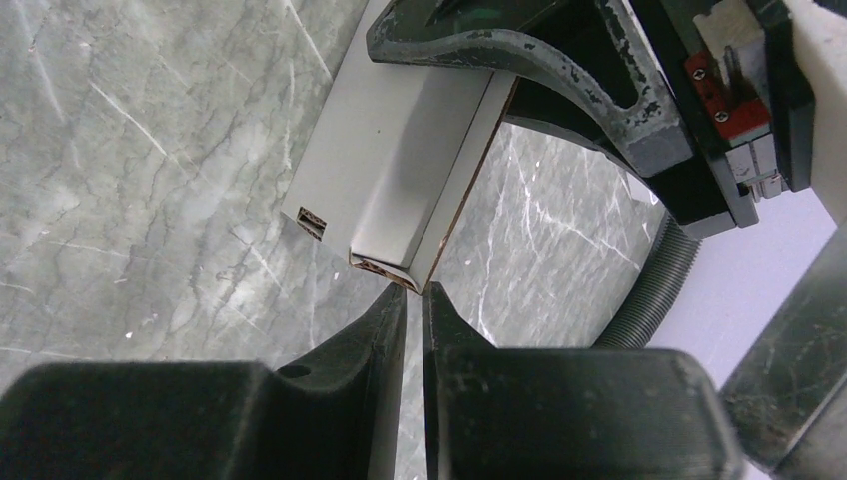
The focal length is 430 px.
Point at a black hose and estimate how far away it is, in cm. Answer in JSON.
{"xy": [636, 320], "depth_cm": 52.7}
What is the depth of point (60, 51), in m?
0.14
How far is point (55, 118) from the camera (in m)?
0.14
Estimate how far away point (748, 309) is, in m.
0.51
